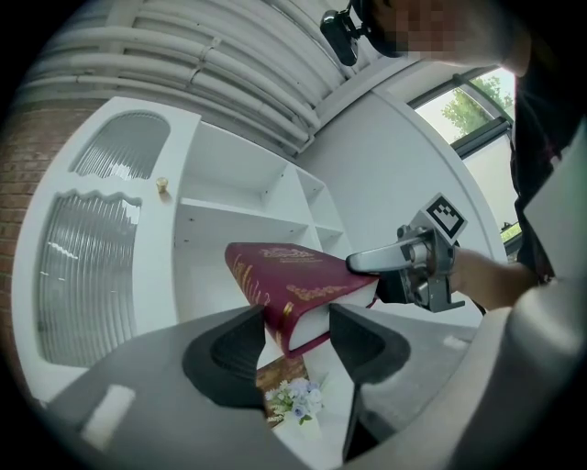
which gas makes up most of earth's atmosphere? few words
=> Nitrogen, about 78%
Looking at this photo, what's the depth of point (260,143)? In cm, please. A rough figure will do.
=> 111
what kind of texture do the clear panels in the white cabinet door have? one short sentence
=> They have vertical ribbed lines, like fluted glass.
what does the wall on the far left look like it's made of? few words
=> Reddish-brown brick
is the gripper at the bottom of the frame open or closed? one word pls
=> Open
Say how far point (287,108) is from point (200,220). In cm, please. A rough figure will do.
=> 144
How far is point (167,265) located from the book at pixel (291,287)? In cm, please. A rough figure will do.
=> 17
